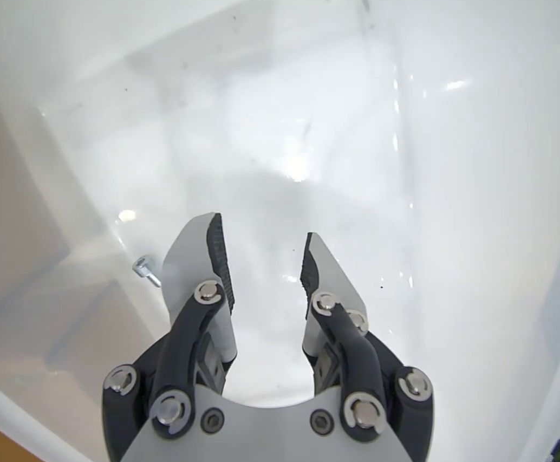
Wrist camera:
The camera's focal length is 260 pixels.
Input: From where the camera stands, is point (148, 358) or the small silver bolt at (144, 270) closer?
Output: Point (148, 358).
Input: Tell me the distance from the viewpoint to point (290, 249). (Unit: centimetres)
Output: 15.9 cm.
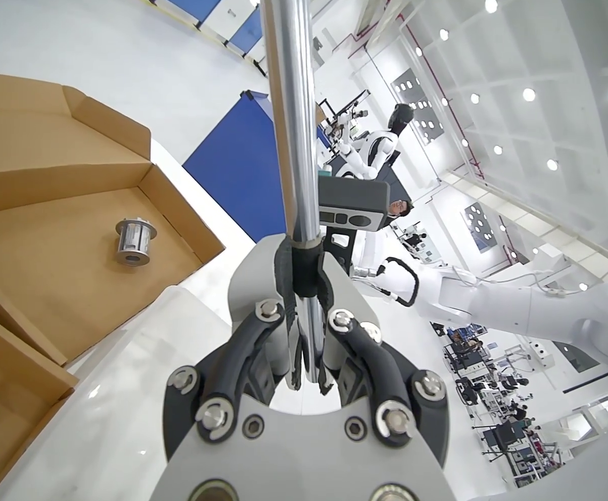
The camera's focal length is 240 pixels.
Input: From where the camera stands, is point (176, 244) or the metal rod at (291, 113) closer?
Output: The metal rod at (291, 113).
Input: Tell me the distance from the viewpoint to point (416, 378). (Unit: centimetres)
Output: 7.1 cm.
